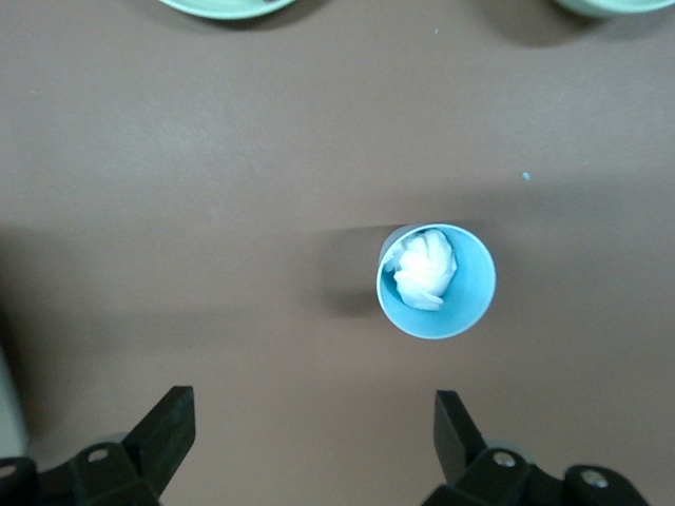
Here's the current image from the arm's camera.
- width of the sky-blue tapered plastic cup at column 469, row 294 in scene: 8.5 cm.
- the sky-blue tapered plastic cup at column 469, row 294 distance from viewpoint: 29.3 cm.
